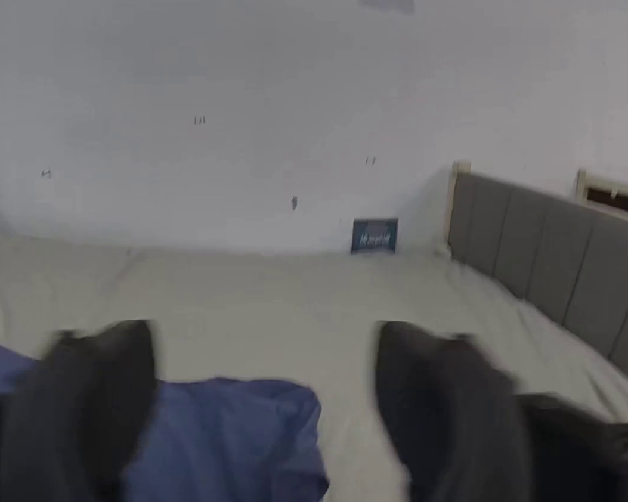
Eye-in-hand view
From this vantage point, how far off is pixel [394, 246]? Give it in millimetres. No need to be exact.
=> 1312mm.
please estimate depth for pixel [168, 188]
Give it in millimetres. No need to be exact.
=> 1106mm.
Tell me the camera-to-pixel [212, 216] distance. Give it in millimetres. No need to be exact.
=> 1164mm.
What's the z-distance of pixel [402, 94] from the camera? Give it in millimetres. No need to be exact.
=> 1122mm.
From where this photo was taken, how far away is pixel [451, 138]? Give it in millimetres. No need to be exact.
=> 1206mm.
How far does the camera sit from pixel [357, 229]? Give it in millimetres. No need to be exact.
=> 1265mm.
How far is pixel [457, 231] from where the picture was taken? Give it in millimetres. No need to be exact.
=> 1146mm.
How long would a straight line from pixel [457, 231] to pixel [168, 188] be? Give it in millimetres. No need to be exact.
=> 1033mm.
